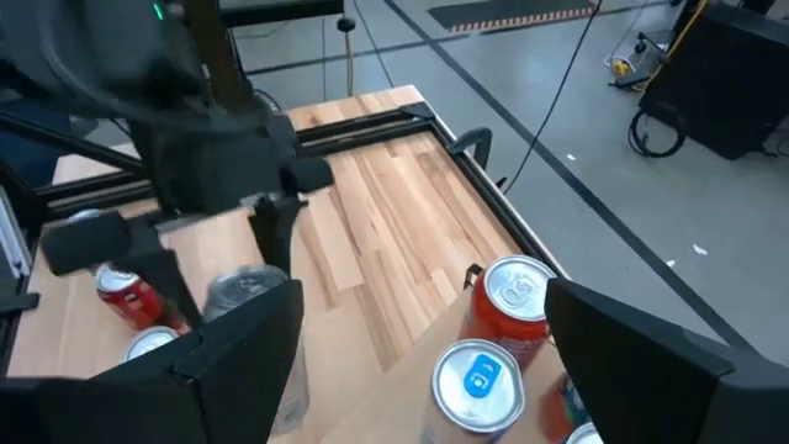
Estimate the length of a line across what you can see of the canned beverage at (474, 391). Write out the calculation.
Real size ≈ 5.2 cm
Opposite edges: (430, 391), (523, 391)
Size in pixels = 523 − 430 = 93 px
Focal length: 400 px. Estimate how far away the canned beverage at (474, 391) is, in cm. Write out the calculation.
Depth = focal length × real size / size in pixels = 400 × 5.2 / 93 = 22.4 cm
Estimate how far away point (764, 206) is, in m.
1.94
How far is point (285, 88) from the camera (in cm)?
254.0
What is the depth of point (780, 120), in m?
1.91
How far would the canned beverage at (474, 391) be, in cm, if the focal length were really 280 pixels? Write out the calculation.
Depth = focal length × real size / size in pixels = 280 × 5.2 / 93 = 15.7 cm
